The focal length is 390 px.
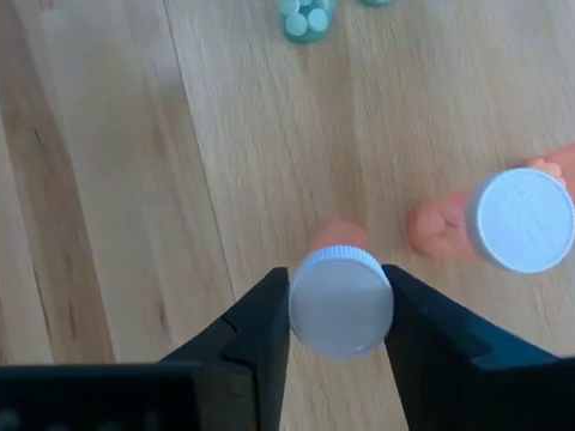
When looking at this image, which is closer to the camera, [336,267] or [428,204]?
[336,267]

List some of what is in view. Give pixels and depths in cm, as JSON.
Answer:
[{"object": "pink bottle", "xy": [342, 301], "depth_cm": 9.2}]

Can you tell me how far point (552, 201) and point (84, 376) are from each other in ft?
0.345

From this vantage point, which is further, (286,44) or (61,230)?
(61,230)

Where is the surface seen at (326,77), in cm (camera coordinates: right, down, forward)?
(1.6, -5.7, 15.9)

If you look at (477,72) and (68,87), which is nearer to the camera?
(477,72)

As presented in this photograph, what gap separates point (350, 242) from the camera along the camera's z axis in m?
0.155

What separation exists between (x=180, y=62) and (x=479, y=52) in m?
0.127

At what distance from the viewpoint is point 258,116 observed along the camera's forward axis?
15.7cm

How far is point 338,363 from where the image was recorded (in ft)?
0.499

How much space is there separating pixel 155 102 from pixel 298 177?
19.8 cm

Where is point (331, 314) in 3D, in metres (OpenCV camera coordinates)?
(0.010, 0.023, 0.092)

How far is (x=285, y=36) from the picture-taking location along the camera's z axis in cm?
15.9

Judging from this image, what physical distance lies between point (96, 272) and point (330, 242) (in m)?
0.216

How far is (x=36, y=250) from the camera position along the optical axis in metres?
0.295

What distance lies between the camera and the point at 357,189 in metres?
0.157

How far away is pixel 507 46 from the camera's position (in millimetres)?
164

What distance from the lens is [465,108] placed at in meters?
0.161
